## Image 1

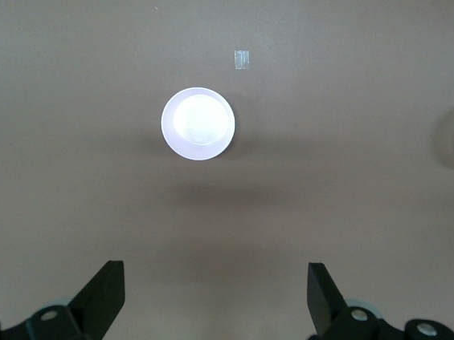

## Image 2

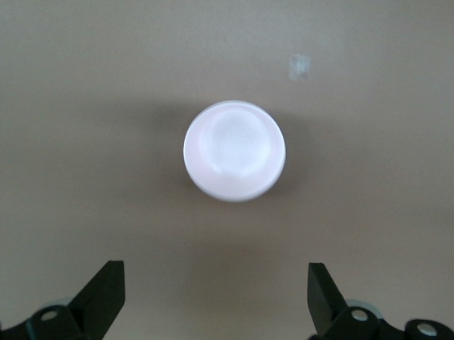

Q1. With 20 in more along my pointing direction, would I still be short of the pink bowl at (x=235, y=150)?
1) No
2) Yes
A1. 1)

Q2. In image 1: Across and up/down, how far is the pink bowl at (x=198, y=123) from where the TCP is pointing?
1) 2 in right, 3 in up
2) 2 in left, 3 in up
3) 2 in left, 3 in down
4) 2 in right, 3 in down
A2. 2)

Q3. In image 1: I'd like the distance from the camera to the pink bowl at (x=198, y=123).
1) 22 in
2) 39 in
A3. 1)

